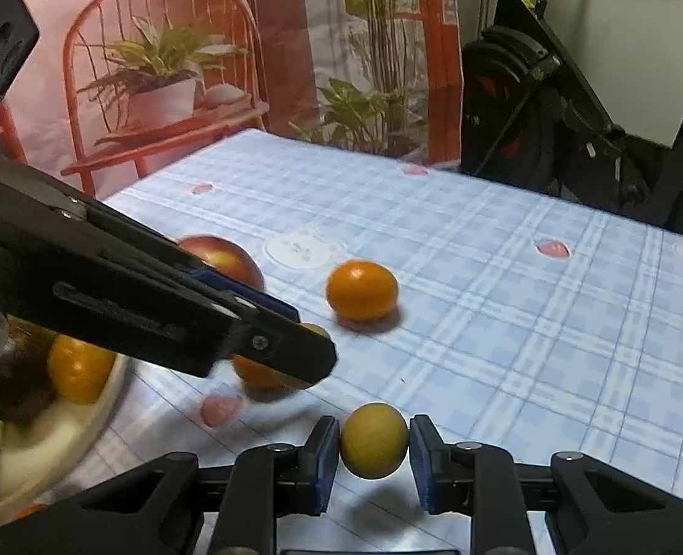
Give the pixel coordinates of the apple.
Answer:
(226, 260)

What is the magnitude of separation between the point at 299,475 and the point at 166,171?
0.529 meters

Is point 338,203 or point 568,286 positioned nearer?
point 568,286

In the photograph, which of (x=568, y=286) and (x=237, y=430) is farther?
(x=568, y=286)

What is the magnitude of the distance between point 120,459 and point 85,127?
0.818 m

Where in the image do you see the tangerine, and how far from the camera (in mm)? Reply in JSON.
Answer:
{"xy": [362, 291], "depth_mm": 253}

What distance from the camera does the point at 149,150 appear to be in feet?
2.896

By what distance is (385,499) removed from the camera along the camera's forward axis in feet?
0.575

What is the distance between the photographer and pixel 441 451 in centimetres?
10.0

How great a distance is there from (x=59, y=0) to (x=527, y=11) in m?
1.016

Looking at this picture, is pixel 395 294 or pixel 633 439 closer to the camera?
pixel 633 439

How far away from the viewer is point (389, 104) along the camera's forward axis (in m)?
1.048

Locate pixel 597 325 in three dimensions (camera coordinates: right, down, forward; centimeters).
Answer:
(15.1, 2.6, 24.1)

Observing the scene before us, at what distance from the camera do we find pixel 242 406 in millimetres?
227

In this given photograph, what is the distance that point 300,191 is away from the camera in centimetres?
43.3

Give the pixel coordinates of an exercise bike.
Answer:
[591, 109]

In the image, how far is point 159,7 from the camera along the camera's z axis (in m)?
0.740

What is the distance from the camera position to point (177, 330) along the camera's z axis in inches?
4.23

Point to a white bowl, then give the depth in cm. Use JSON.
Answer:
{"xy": [59, 430], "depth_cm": 21.5}

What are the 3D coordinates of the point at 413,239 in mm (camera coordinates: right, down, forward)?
(53, -28, 339)

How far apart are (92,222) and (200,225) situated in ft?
0.820
